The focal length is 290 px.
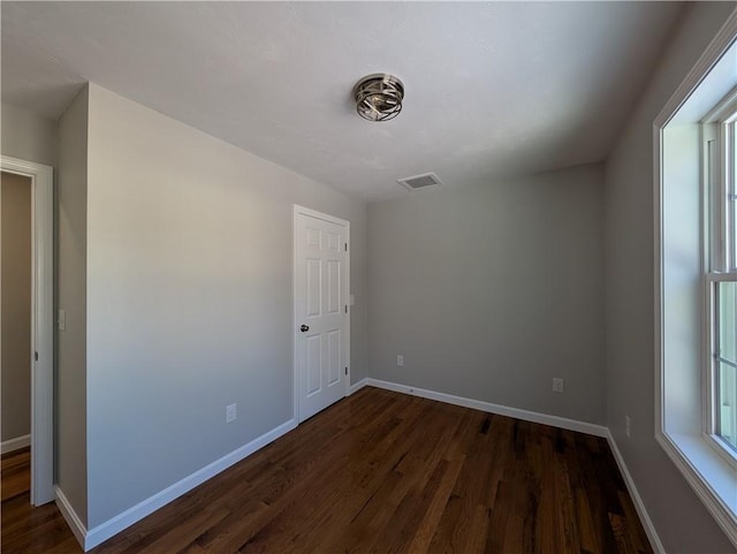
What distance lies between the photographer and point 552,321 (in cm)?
276

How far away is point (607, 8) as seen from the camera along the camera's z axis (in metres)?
1.12

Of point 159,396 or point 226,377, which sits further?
point 226,377

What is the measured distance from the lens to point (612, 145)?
2.26 metres

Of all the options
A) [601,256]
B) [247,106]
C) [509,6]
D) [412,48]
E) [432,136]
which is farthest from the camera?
[601,256]

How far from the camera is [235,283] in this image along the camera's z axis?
228 centimetres

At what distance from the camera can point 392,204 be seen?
3.70 meters

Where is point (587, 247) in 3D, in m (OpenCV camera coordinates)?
(1.95, -0.27, 2.62)

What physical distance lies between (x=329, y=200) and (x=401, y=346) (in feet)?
6.29

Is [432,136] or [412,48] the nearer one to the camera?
[412,48]

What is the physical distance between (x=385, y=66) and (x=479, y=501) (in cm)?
252

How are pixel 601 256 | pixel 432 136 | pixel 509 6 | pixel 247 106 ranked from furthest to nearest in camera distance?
pixel 601 256
pixel 432 136
pixel 247 106
pixel 509 6

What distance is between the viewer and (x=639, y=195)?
1705 mm

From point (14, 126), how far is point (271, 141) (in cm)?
141

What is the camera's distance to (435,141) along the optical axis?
217cm

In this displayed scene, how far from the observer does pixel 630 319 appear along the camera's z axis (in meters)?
1.88

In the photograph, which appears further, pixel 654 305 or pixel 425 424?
pixel 425 424

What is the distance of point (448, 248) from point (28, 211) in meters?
3.88

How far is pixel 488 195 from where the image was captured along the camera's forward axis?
10.1ft

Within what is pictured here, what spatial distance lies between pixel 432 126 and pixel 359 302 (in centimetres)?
232

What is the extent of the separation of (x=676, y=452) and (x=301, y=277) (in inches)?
105

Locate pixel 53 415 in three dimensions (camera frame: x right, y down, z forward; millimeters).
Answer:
(-1938, 850, 1814)

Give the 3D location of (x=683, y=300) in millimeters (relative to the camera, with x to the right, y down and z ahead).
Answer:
(1449, 106, 1356)
